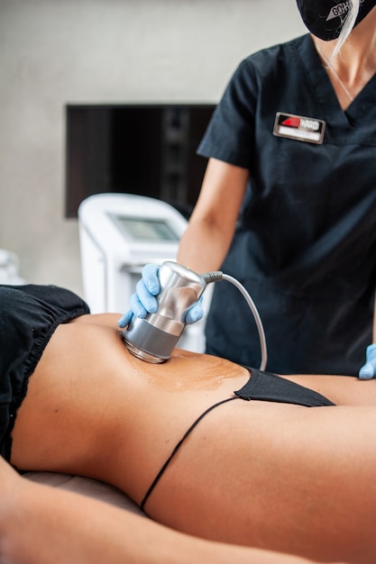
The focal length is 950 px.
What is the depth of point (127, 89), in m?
4.113
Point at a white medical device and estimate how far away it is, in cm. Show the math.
Position in the image: (127, 250)
Opposite edges: (105, 194), (181, 347)
Apparent size = √((181 - 105)² + (347 - 194)²) = 171 px
Physical size ≈ 57.1 cm
Depth = focal length · physical size / apparent size = 950 · 57.1 / 171 = 317.2 cm
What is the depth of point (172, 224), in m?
3.412
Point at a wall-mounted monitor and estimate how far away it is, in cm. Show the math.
Position in the image: (134, 152)
Opposite edges: (66, 156), (196, 149)
Apparent size = √((196 - 66)² + (156 - 149)²) = 130 px
Physical size ≈ 54.7 cm
Depth = focal length · physical size / apparent size = 950 · 54.7 / 130 = 399.7 cm
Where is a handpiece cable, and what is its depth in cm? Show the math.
Position in the image: (251, 304)
Opposite edges: (219, 270), (267, 361)
Apparent size = √((267 - 219)² + (361 - 270)²) = 103 px
Physical size ≈ 18.7 cm
Depth = focal length · physical size / apparent size = 950 · 18.7 / 103 = 172.5 cm
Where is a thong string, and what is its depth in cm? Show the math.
Position in the image: (178, 448)
Opposite edges: (140, 508), (233, 396)
Apparent size = √((233 - 140)² + (508 - 396)²) = 146 px
Physical size ≈ 22.7 cm
Depth = focal length · physical size / apparent size = 950 · 22.7 / 146 = 147.7 cm
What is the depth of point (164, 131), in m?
3.917
